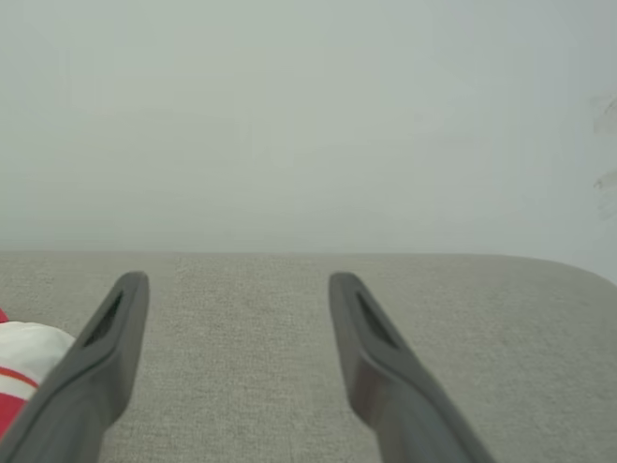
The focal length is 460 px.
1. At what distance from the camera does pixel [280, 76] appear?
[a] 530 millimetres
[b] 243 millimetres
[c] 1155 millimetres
[a]
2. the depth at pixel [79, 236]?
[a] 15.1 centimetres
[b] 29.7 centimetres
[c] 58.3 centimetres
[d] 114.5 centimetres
[c]
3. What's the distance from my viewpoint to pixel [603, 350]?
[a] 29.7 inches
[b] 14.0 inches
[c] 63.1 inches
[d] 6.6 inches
[b]
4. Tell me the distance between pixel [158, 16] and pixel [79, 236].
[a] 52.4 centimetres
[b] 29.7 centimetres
[b]
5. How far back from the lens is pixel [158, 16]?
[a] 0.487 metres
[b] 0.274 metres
[a]
